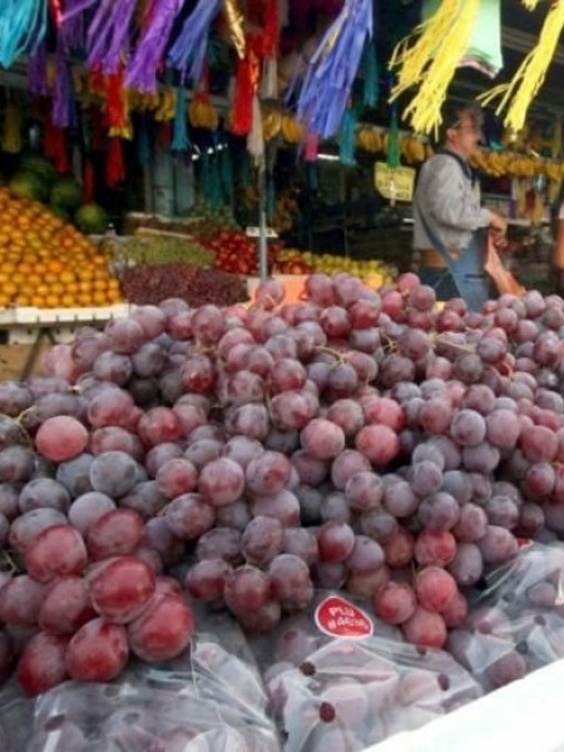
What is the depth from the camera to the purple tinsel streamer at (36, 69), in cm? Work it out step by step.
Opposite edges: (38, 44), (39, 95)
Physical size parallel to the image plane ≈ 26.3 cm
Apparent size = sqrt((39 - 38)^2 + (95 - 44)^2) = 51 px
Focal length ≈ 660 px
Distance from the camera = focal length * physical size / apparent size = 660 * 26.3 / 51 = 340.4 cm
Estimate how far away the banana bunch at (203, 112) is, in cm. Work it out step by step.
Opposite edges: (202, 94), (202, 128)
Physical size parallel to the image plane ≈ 21.3 cm
Apparent size = 128 - 94 = 34 px
Distance from the camera = focal length * physical size / apparent size = 660 * 21.3 / 34 = 413.5 cm
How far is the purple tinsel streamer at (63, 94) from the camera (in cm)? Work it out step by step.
Opposite edges: (65, 56), (61, 128)
Physical size parallel to the image plane ≈ 38.1 cm
Apparent size = sqrt((65 - 61)^2 + (128 - 56)^2) = 72 px
Distance from the camera = focal length * physical size / apparent size = 660 * 38.1 / 72 = 349.2 cm
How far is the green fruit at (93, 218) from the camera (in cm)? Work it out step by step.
Opposite edges: (74, 218), (107, 218)
Physical size parallel to the image plane ≈ 23.2 cm
Apparent size = 107 - 74 = 33 px
Distance from the camera = focal length * physical size / apparent size = 660 * 23.2 / 33 = 464.0 cm
